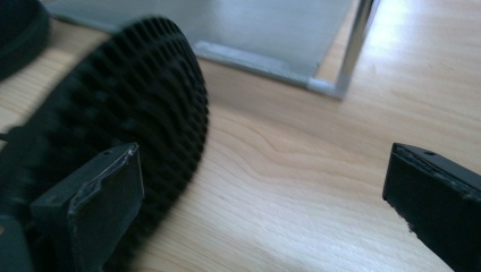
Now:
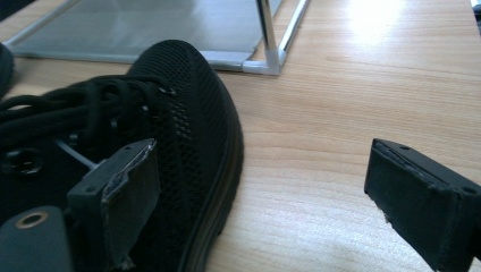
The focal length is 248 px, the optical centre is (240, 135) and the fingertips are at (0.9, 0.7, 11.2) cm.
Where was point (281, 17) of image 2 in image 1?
[343, 36]
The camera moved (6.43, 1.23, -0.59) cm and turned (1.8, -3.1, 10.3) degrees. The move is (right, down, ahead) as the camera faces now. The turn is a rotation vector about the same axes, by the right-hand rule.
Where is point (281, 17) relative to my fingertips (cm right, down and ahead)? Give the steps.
In image 1: (343, 36)
Lens distortion: small
Without the rotation = (343, 36) rotated by (-1.8, 3.1, -10.3) degrees = (338, 25)
Parallax in x = 338 - 281 = 57 px
Pixels from centre = 338 - 240 = 98 px
Depth = (focal length * move right - pixels from centre * move ahead) / parallax = (248 * 6.43 - 98 * (-0.59)) / 57 = (1594.64 - (-57.82)) / 57 = 1652.46 / 57 = 29.0 cm
Right of the camera ~ 4.9 cm
Down from the camera ~ -13.9 cm
Offset = (right, down, depth) - fingertips = (4.9, -13.9, 29.0) - (0.9, 0.7, 11.2) = (4.0, -14.6, 17.8) cm
Between the fingers? no
